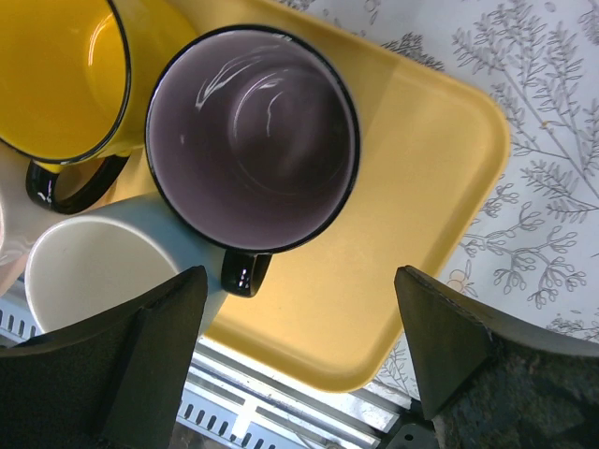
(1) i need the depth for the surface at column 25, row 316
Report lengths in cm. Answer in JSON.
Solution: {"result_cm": 31.2}
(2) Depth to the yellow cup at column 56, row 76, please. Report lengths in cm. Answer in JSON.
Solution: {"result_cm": 20.6}
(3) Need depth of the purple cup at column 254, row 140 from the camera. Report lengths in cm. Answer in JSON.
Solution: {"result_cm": 20.7}
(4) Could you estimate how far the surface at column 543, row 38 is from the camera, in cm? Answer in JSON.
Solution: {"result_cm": 18.9}
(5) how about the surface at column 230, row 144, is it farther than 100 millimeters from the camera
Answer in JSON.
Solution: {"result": true}
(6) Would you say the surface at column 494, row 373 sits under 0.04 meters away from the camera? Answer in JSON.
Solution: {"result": false}
